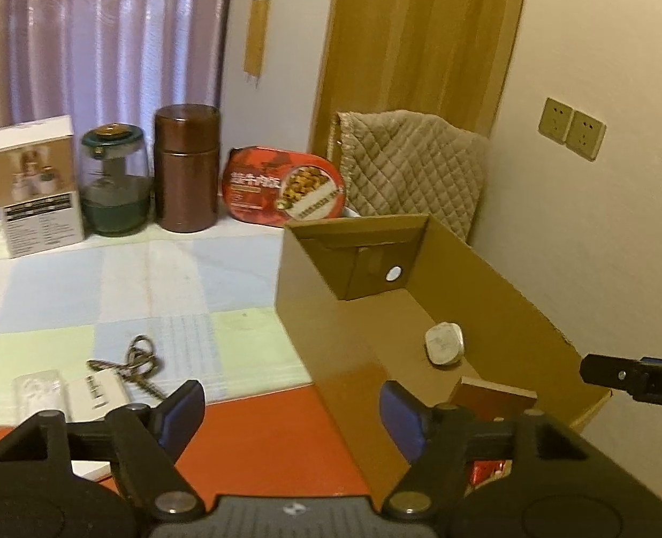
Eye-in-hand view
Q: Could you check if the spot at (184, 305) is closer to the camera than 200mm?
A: No.
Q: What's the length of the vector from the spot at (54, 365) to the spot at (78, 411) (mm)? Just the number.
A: 97
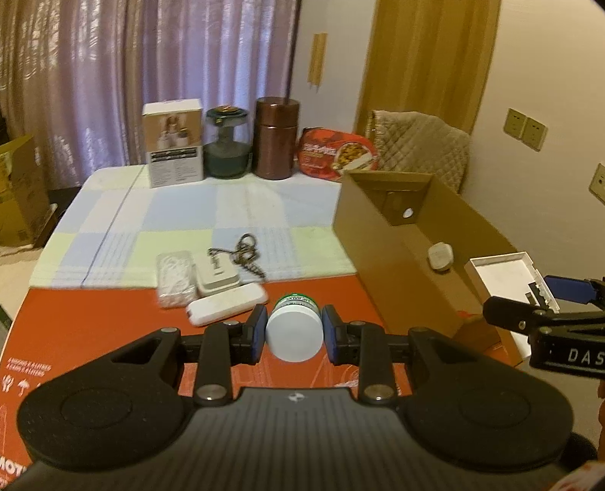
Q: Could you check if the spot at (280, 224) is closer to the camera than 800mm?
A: Yes.
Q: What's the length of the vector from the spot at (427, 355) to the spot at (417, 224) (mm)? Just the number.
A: 578
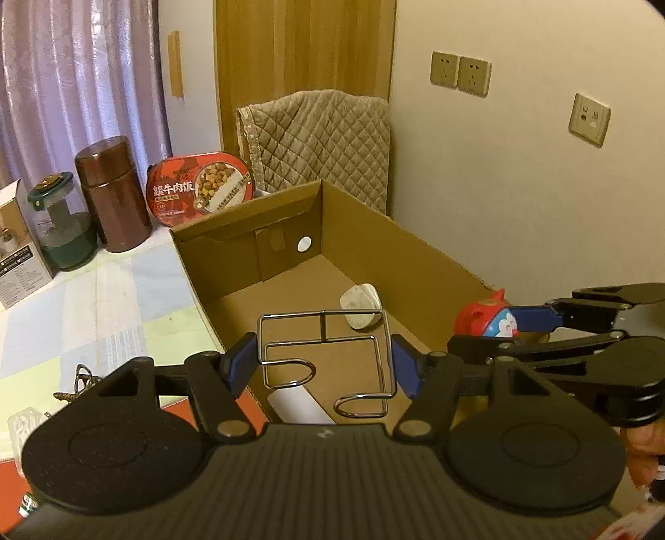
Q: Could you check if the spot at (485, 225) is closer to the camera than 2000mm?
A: Yes.
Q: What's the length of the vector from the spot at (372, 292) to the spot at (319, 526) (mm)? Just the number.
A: 335
